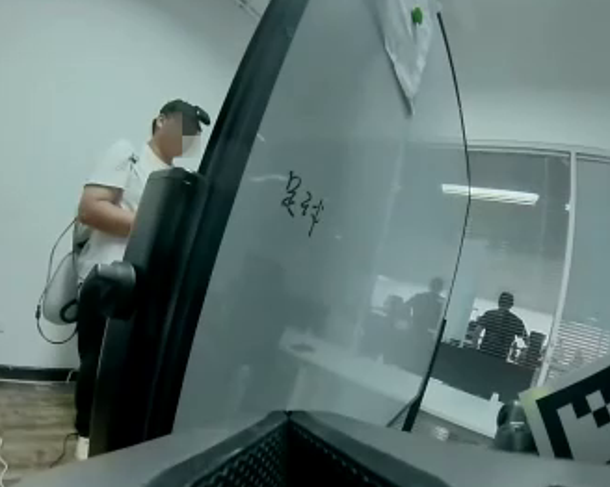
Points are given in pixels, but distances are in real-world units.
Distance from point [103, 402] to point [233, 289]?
87 mm
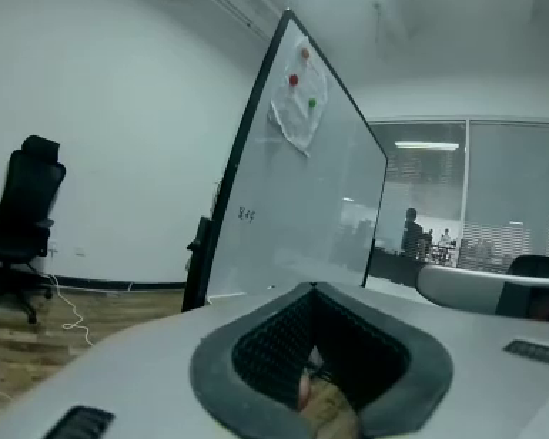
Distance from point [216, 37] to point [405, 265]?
3126 mm
